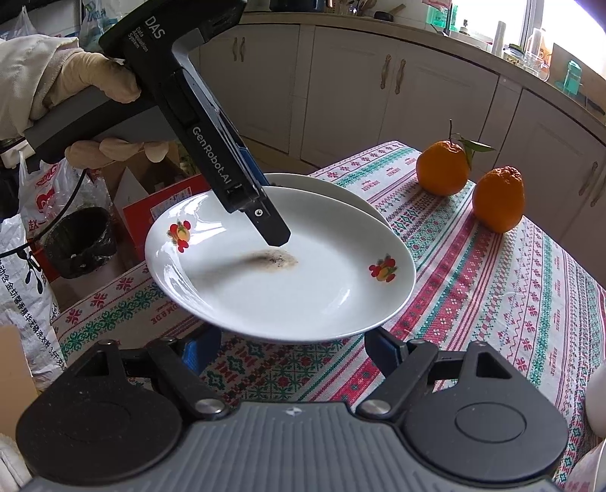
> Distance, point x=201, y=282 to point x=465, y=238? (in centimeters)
30.8 centimeters.
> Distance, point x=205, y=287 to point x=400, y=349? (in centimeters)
10.6 centimeters.
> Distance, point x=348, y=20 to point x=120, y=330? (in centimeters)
116.9 centimeters.
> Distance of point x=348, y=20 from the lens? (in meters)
0.760 meters.
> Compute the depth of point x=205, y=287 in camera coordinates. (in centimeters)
15.2 centimeters.
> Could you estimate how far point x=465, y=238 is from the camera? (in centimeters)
30.4 centimeters.
